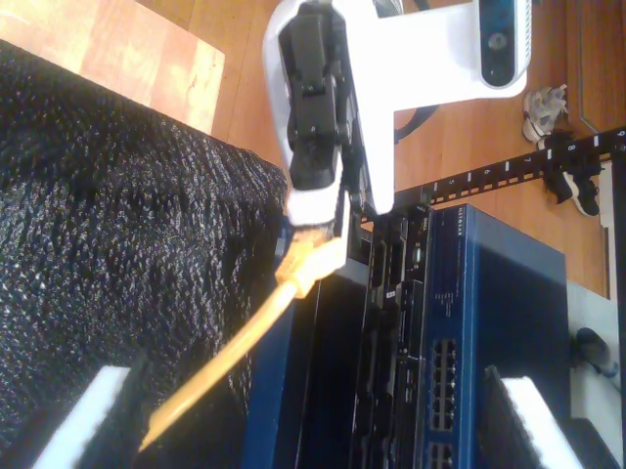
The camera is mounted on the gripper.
Work out which of pixel (9, 162) and pixel (579, 323) is closer to the camera. Answer: Pixel (9, 162).
What's the z-distance of pixel (215, 164) from the camera? Answer: 678 millimetres.
Which one's nearer, pixel (111, 72) or pixel (605, 383)? Answer: Pixel (111, 72).
